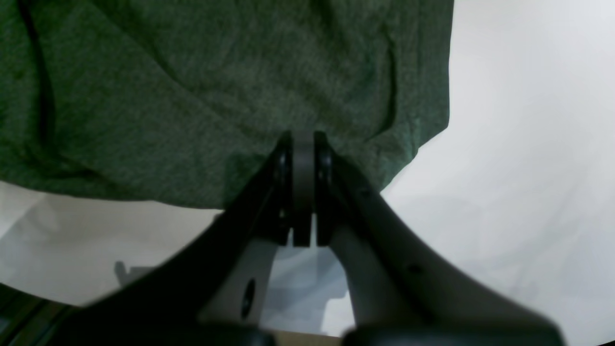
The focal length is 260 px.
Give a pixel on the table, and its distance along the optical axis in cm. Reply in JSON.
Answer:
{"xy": [519, 144], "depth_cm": 15.0}

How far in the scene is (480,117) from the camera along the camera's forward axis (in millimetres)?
144

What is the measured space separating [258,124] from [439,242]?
12.8cm

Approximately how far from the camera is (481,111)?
143mm

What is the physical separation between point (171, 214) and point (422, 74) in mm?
148

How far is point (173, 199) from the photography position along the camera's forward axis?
13.7 cm

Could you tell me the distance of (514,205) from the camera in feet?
0.526

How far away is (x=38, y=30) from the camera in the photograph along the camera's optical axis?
11.3cm

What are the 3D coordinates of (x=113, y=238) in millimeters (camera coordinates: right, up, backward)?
(-105, -35, -141)

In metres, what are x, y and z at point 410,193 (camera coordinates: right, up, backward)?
(0.059, -0.012, -0.151)

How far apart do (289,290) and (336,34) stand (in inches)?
5.55

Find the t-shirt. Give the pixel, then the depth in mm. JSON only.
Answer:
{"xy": [191, 86], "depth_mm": 125}

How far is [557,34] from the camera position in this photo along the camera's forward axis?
13.4 centimetres

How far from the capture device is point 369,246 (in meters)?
0.063

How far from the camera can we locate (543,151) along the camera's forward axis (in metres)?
0.152

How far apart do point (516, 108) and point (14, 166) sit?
258mm
